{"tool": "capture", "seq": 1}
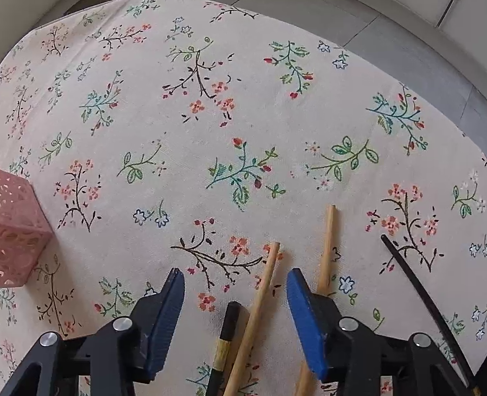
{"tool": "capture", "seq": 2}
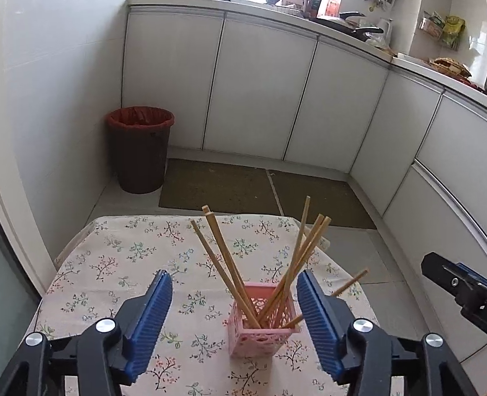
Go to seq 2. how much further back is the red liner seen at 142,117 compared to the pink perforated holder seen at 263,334 It's 27.9 inches farther away.
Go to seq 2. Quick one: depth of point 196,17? 33.0 inches or so.
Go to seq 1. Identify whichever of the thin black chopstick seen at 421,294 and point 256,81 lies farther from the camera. Looks like point 256,81.
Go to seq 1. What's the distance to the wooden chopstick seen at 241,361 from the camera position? Its depth is about 4.7 inches.
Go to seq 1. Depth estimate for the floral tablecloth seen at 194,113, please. Approximately 6.2 inches.
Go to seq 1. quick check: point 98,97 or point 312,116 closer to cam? Point 312,116 is closest.
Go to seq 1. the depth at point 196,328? About 5.2 inches from the camera.
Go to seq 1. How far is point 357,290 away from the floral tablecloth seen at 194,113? That's roughly 5.7 inches.
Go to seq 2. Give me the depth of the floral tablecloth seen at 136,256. Approximately 17.3 inches.
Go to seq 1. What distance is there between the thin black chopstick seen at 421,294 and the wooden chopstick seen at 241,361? Just about 4.4 inches.
